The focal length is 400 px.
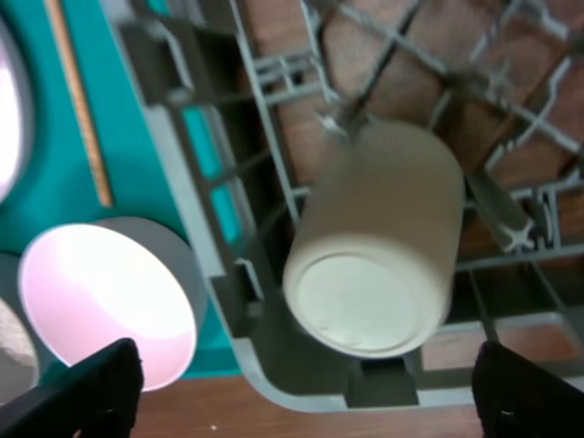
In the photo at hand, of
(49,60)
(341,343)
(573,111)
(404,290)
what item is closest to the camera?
(404,290)

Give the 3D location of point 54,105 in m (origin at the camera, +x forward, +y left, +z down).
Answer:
(0.260, 0.154, -0.074)

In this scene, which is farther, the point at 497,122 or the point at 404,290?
the point at 497,122

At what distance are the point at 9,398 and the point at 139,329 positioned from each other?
0.424 feet

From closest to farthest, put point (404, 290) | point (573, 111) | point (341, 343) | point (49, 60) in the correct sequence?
point (404, 290) < point (341, 343) < point (573, 111) < point (49, 60)

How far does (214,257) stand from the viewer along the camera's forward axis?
15.1cm

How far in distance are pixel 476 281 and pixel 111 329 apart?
246mm

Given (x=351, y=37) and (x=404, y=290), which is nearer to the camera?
(x=404, y=290)

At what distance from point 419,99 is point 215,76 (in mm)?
103

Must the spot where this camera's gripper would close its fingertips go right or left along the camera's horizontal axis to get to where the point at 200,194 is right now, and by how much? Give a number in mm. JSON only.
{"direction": "left", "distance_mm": 37}

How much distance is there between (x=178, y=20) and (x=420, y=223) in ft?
0.39

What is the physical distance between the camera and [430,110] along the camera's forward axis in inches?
8.00

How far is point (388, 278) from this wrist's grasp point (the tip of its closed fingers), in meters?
0.04

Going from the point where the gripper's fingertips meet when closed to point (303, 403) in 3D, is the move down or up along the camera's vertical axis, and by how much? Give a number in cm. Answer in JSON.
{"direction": "down", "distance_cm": 4.2}

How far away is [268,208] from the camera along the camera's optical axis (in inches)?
8.45

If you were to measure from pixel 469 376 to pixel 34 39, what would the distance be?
301mm

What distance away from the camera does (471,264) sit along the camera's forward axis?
213 millimetres

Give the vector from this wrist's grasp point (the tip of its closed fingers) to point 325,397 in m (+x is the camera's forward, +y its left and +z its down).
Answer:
(0.067, -0.011, 0.039)

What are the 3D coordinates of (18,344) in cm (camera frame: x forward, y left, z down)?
(34.0, 23.2, 10.7)

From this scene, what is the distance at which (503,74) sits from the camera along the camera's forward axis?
0.619 ft

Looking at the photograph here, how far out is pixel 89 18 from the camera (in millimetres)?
234

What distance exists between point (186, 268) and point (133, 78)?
0.13 meters

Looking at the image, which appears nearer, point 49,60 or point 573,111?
point 573,111

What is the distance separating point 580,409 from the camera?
2.38 inches

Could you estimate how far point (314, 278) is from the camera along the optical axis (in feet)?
0.42

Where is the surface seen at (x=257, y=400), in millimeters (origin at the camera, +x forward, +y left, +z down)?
(306, 27, 141)

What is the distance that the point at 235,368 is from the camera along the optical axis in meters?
0.28
